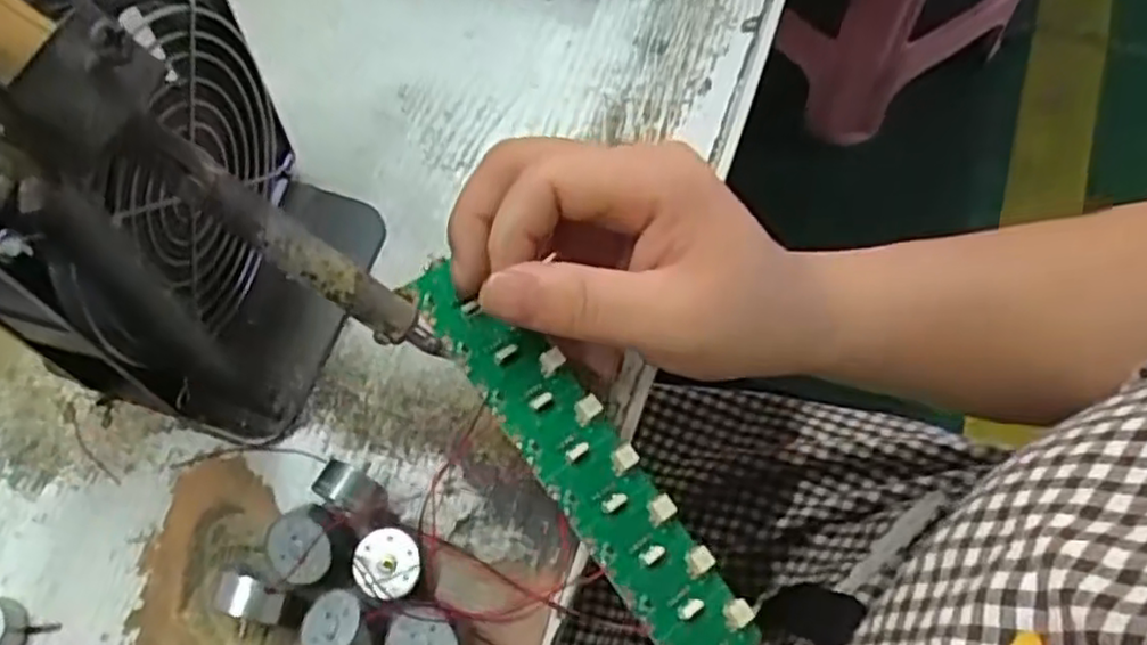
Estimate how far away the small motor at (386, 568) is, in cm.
27.4
